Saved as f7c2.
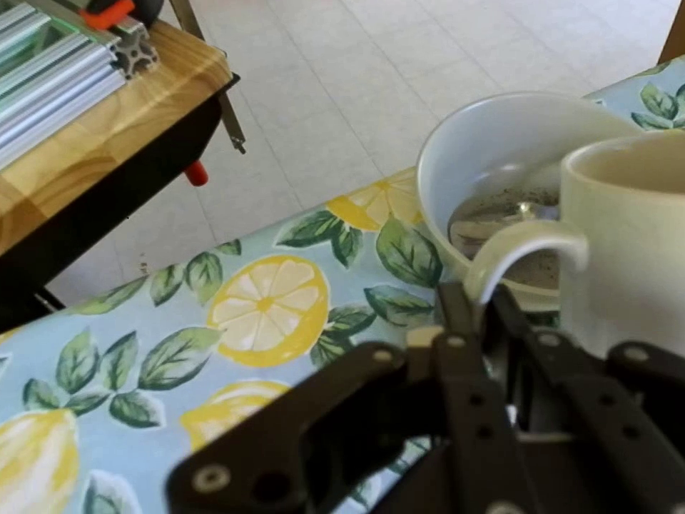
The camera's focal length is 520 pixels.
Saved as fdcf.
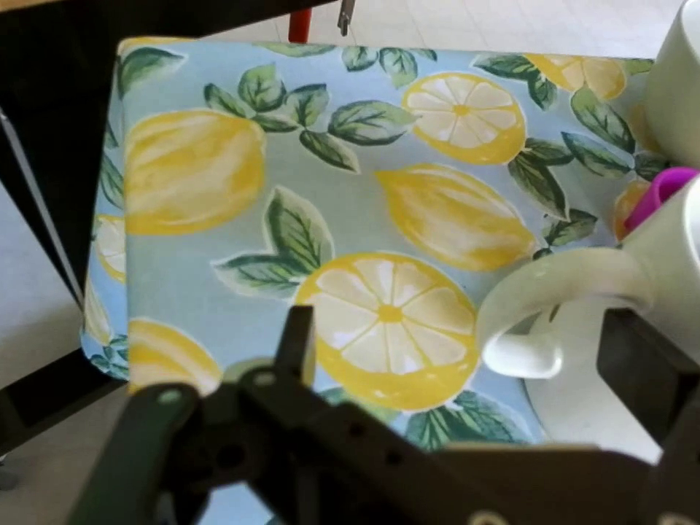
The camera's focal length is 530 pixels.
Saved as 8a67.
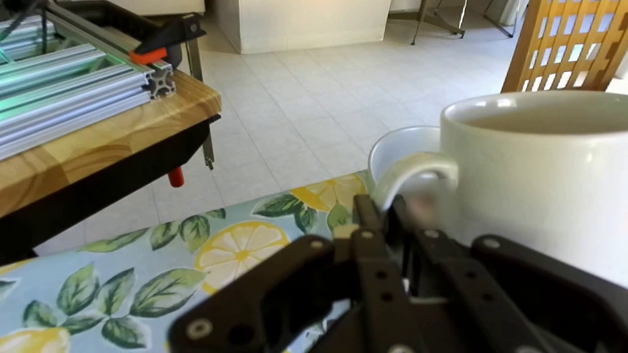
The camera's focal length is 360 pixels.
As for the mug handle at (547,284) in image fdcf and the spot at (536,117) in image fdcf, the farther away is the spot at (536,117) in image fdcf.
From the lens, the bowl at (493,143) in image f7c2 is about 0.338 m away.
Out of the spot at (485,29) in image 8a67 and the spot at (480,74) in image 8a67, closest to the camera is the spot at (480,74) in image 8a67.
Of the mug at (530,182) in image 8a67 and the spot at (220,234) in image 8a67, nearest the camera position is the mug at (530,182) in image 8a67.
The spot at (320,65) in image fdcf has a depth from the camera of 0.305 m.
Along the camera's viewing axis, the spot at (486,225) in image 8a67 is 0.149 m out.
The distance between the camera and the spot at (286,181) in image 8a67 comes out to 1.475 m.
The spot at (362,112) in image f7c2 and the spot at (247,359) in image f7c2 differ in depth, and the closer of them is the spot at (247,359) in image f7c2.
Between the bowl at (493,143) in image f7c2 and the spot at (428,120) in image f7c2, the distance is 1.179 m.
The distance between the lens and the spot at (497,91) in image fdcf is 0.329 m.
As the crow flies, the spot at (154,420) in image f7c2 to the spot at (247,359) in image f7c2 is 0.060 m.
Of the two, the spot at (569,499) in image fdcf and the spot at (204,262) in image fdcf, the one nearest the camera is the spot at (569,499) in image fdcf.
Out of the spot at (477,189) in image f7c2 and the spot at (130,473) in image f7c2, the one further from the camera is the spot at (477,189) in image f7c2.
